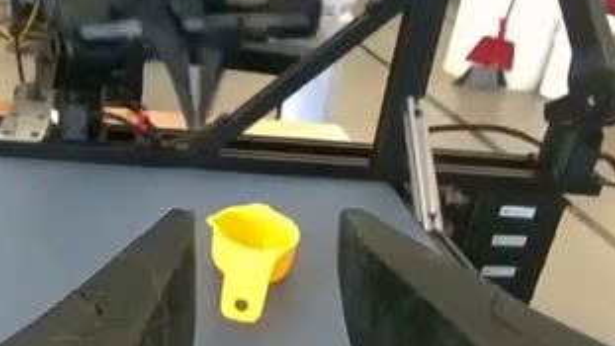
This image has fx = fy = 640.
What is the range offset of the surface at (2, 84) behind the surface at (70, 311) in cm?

290.6 cm

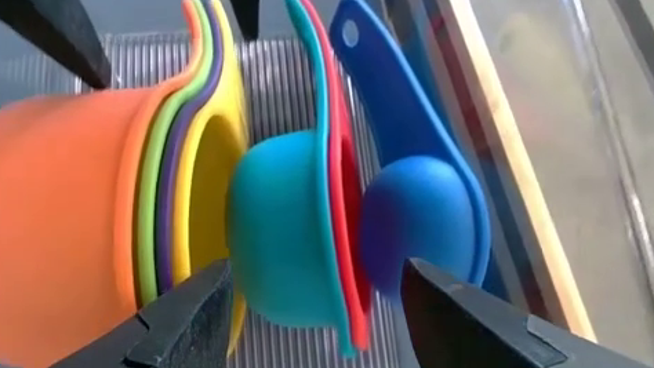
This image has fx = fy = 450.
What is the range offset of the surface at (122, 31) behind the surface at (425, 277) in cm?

7.5 cm

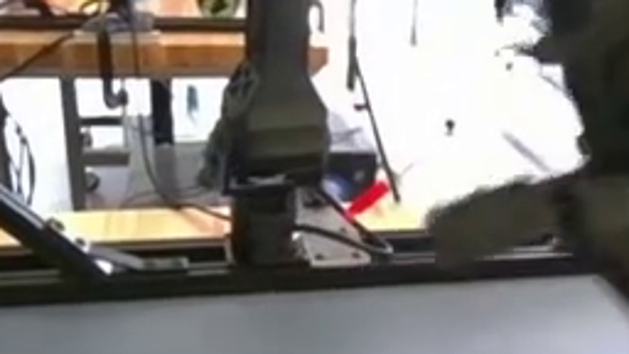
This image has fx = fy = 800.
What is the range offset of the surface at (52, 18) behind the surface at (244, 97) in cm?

129.1 cm

